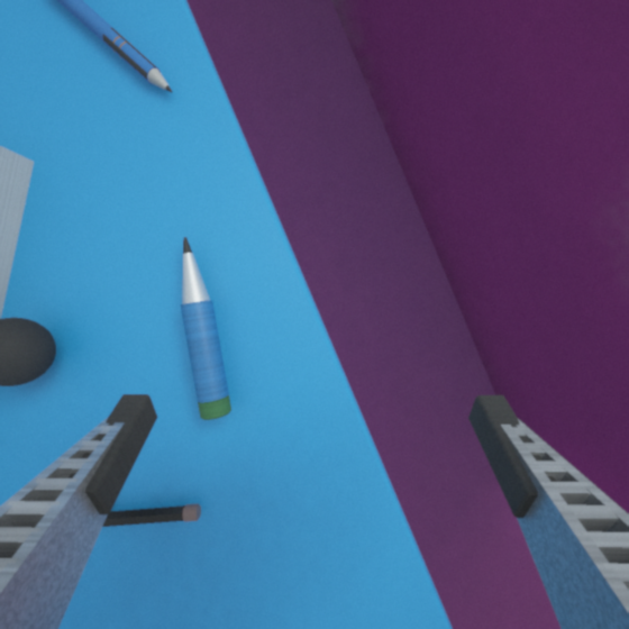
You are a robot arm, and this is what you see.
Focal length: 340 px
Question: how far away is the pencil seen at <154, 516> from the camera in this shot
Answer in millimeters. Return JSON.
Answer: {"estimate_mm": 210}

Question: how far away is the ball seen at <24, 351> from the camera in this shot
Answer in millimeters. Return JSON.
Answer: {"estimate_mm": 187}

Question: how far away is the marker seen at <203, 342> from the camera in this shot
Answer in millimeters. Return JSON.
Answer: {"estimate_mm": 195}

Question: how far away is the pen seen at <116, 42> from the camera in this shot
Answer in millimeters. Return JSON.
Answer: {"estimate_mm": 198}

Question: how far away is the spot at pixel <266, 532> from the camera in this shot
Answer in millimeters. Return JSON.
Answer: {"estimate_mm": 216}

